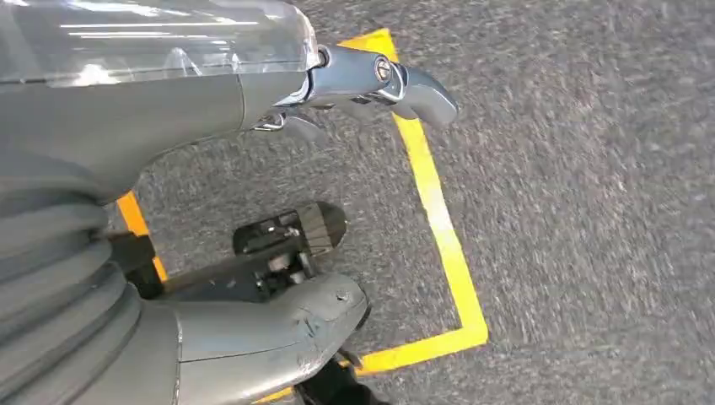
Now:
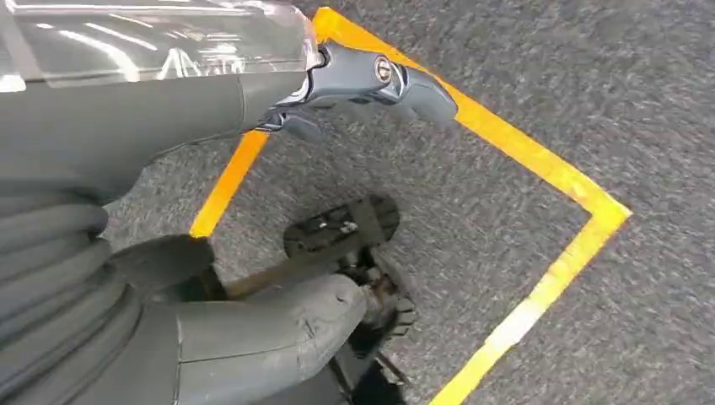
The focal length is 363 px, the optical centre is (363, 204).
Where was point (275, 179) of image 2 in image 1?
[220, 185]
